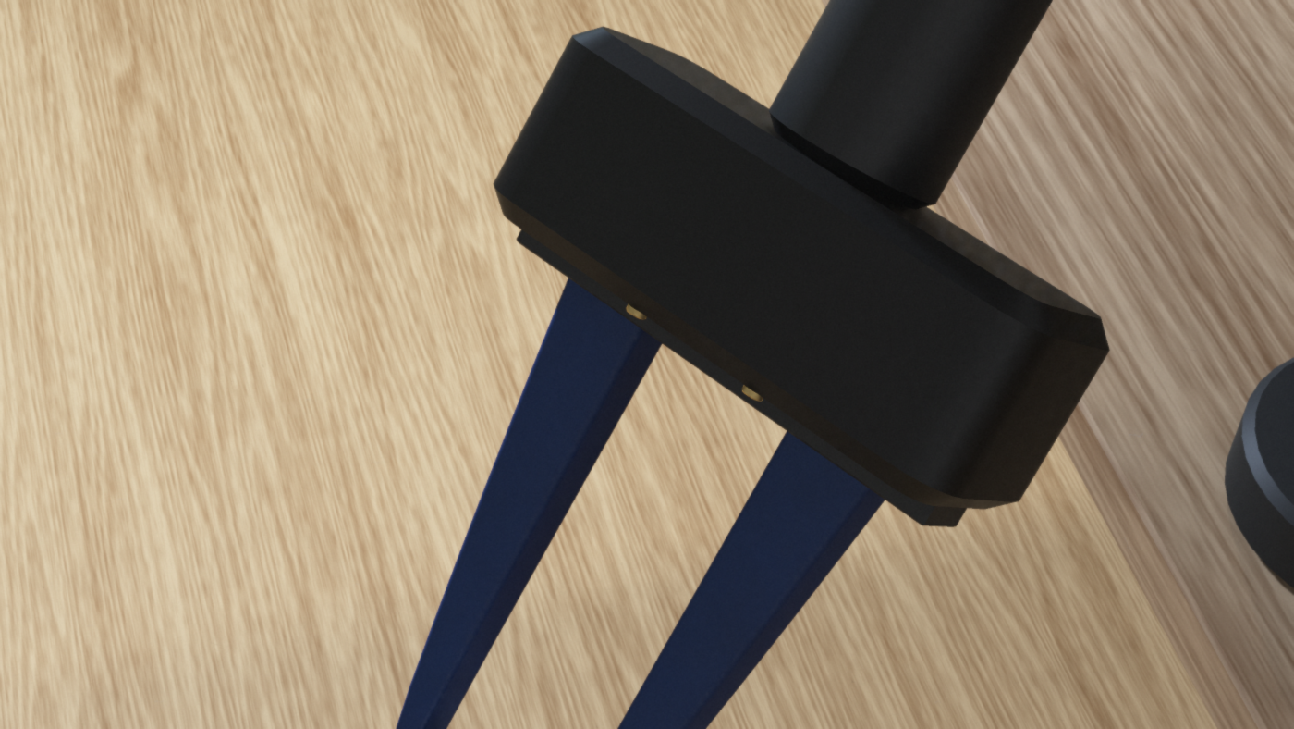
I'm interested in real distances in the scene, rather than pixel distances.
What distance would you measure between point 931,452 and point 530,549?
11.4cm

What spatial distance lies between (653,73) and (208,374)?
57.38 inches

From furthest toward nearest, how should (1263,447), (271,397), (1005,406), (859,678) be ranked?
(271,397), (859,678), (1263,447), (1005,406)

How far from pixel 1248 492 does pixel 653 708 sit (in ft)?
1.576

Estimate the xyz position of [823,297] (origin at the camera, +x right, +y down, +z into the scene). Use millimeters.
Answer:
(36, -14, 509)

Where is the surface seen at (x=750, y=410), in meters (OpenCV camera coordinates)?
(0.082, 0.036, 1.978)

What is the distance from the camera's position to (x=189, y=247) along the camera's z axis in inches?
80.80

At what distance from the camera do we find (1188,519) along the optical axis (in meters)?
0.982

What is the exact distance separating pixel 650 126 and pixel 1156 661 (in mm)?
1378

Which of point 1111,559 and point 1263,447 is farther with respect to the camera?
point 1111,559

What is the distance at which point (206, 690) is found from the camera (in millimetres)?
1733

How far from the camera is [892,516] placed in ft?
6.267

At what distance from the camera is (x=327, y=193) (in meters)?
2.116

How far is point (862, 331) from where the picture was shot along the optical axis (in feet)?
1.654

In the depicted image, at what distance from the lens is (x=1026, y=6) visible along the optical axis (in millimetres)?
516

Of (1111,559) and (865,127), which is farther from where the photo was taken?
(1111,559)

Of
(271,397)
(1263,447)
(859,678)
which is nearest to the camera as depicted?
(1263,447)

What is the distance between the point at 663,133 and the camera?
0.531 meters

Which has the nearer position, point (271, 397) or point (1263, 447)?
point (1263, 447)

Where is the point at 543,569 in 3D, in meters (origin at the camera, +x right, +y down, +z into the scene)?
(-0.077, 0.152, 1.840)

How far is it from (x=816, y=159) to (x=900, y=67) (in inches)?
1.04

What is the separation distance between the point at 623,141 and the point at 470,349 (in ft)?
4.818

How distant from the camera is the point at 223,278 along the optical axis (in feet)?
6.661
